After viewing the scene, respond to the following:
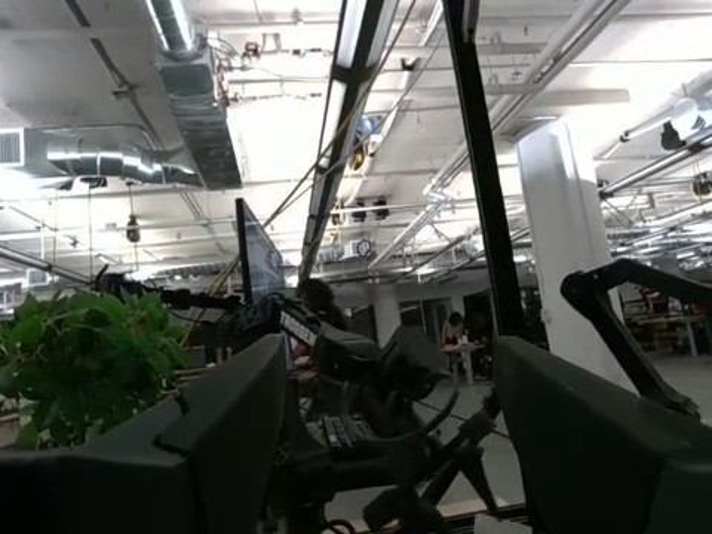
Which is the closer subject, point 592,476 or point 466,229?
point 592,476

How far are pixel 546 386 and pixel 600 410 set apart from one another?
1.3cm

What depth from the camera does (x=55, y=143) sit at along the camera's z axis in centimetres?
287.3

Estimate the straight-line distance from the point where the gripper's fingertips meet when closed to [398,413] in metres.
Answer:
0.47

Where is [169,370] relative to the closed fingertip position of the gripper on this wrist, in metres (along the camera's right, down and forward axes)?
(-0.260, 0.119, 0.534)

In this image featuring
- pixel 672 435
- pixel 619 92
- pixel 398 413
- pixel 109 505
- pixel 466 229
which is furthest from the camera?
pixel 466 229

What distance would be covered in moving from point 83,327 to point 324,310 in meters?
0.30

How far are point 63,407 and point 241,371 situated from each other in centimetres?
62.9

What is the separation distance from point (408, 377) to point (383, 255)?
459.2 centimetres

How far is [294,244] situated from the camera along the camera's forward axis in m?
4.64

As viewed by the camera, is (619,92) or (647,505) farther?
(619,92)

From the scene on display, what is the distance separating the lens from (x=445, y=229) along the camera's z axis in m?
5.02

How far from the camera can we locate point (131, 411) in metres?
0.62

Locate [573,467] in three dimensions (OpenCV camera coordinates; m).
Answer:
(0.034, 0.032, 0.075)

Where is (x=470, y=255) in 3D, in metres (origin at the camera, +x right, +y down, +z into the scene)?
(1.210, -0.116, 5.097)

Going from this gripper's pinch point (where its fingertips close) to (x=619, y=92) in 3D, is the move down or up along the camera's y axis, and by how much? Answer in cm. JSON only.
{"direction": "up", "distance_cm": 118.2}

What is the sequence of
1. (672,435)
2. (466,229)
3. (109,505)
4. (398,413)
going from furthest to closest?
(466,229) → (398,413) → (672,435) → (109,505)

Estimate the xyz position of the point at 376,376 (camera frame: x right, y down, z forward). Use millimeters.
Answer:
(23, 129, 568)

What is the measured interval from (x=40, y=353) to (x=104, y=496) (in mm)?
653

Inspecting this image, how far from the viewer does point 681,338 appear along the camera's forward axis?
4858 millimetres

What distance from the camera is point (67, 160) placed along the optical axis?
114.64 inches

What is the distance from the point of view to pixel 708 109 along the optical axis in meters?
3.12

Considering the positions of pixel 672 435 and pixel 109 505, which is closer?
pixel 109 505

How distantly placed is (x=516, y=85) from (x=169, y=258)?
12.311 ft

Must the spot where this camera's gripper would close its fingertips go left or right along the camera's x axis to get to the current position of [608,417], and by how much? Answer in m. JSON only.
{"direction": "right", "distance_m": 0.027}

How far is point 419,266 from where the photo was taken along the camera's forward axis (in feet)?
16.86

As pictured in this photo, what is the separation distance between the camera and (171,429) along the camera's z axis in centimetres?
6.3
